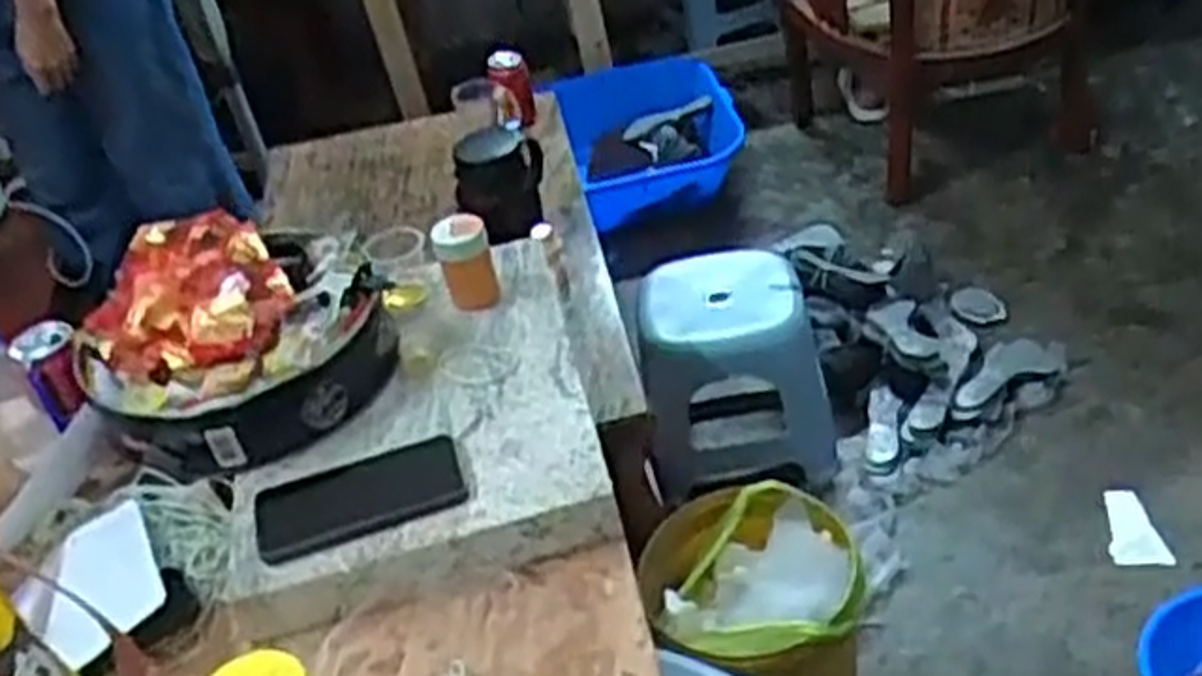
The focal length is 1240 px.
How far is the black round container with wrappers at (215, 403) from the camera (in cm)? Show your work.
Endpoints: (75, 344), (398, 344)
True span: about 28.8 cm
Span in the image = 398 - 75 = 323 px
Depth = focal length * true span / span in the image = 1240 * 28.8 / 323 = 110.6 cm
